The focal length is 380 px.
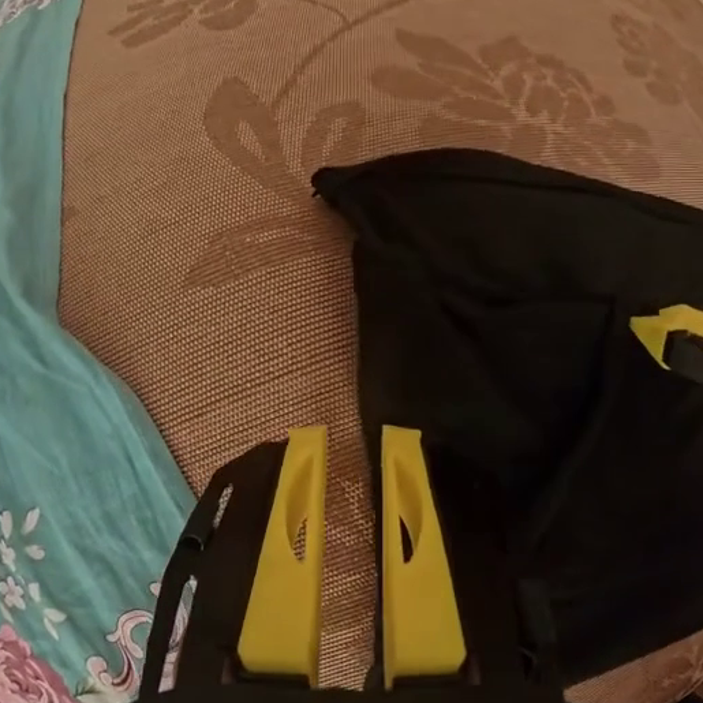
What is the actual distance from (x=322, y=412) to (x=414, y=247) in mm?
120

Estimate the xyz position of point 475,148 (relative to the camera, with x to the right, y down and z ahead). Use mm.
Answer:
(95, -164, 281)

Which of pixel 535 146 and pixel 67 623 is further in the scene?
pixel 535 146

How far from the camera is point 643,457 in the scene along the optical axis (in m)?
0.236

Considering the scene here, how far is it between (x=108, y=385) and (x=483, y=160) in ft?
0.980

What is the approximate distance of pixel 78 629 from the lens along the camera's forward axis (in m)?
0.192

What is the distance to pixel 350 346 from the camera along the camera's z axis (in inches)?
9.58

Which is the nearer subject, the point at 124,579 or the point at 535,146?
the point at 124,579

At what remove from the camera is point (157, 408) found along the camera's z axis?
0.229m

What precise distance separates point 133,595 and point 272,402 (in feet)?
0.544

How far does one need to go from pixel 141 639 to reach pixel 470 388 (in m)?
0.287

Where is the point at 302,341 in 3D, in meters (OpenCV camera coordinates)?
(-0.030, -0.006, 0.241)

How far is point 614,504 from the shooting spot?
0.227 meters

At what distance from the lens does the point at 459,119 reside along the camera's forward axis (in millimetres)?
285

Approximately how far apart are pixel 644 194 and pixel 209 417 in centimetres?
40.6

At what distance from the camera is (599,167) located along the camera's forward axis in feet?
0.951

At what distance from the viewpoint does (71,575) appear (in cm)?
20.0

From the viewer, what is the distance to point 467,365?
0.247 m

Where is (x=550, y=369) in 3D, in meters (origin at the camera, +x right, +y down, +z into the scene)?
(0.136, 0.008, 0.244)

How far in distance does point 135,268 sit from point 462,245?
22.0 cm
